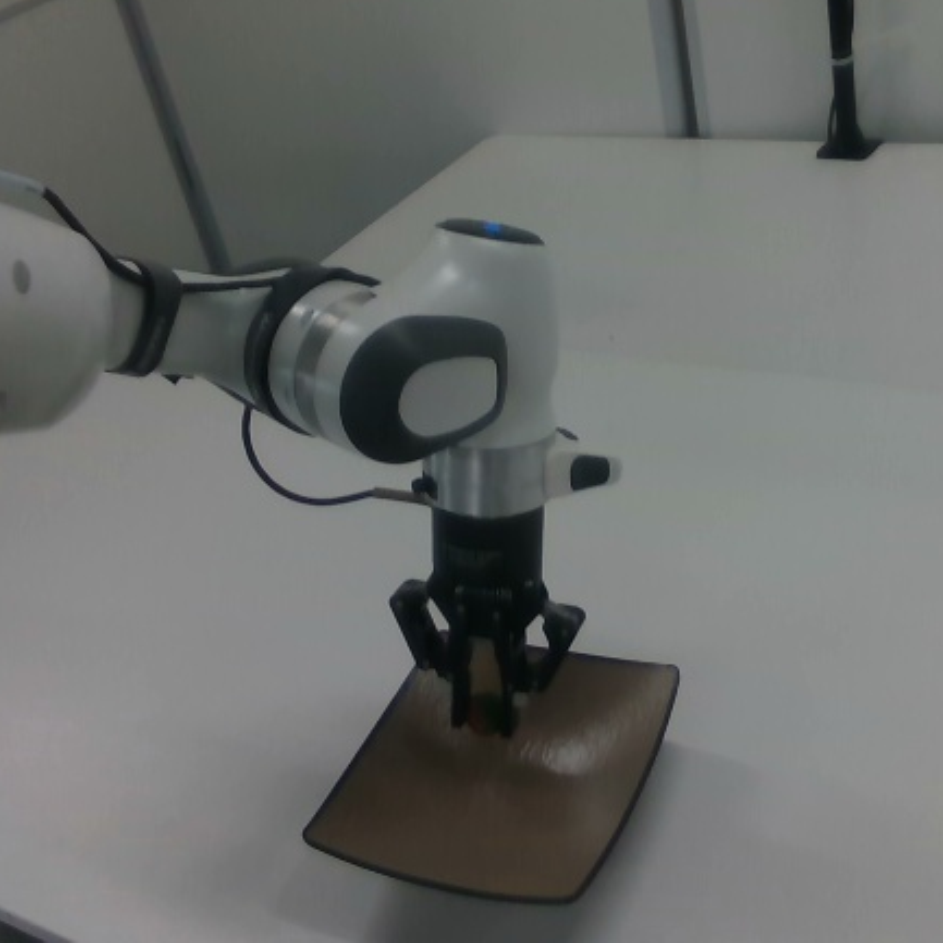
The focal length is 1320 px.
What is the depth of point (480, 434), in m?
0.813
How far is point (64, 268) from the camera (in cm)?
58.5
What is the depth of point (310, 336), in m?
0.749
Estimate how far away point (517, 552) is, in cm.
85.5
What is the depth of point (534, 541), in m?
0.867
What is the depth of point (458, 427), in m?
0.765
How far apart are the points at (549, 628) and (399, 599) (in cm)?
10.6
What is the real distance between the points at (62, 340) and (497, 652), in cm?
40.5
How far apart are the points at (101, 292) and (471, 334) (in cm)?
22.1
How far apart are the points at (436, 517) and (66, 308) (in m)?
0.328
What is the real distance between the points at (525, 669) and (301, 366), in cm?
28.6
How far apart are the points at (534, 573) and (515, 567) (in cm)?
2.2
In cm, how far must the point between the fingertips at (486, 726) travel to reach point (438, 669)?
5.5
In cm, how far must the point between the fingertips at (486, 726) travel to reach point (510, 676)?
5.8
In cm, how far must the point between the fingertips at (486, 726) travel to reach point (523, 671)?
5.9
